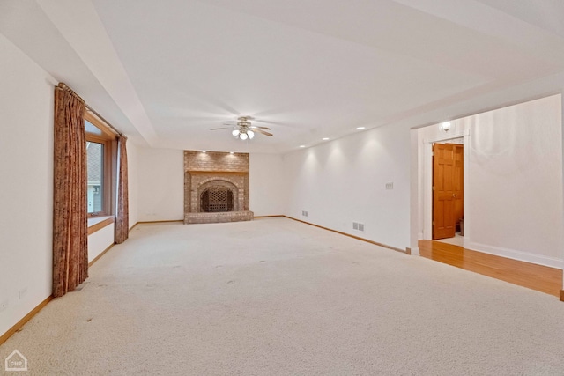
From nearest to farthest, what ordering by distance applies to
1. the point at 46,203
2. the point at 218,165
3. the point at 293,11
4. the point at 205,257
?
the point at 293,11, the point at 46,203, the point at 205,257, the point at 218,165

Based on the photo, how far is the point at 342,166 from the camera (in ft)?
20.9

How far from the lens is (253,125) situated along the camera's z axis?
218 inches

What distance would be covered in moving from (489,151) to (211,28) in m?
5.06

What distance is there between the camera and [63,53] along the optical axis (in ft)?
7.11

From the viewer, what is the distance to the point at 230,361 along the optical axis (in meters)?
1.72

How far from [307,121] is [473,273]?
3679 mm

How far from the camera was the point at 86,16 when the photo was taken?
1.89m

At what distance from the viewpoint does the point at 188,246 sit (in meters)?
5.03

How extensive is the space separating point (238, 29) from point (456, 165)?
19.7 feet

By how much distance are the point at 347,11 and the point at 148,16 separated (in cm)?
146

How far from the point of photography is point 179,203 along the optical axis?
8617 mm

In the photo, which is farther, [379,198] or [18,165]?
[379,198]

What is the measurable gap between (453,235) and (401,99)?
4018 mm

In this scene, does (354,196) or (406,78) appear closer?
(406,78)

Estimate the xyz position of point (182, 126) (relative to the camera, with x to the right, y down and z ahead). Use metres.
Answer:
(-2.20, -1.37, 5.71)

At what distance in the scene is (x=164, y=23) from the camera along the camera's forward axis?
202cm

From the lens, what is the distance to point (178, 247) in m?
4.88

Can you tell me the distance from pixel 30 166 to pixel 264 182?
7494mm

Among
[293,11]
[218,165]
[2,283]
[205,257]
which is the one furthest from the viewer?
[218,165]

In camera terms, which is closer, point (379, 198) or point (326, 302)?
point (326, 302)

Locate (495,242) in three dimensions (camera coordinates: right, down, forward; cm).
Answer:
(375, 96, 451)

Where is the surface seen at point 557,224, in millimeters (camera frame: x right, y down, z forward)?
(4047, 531, 3779)
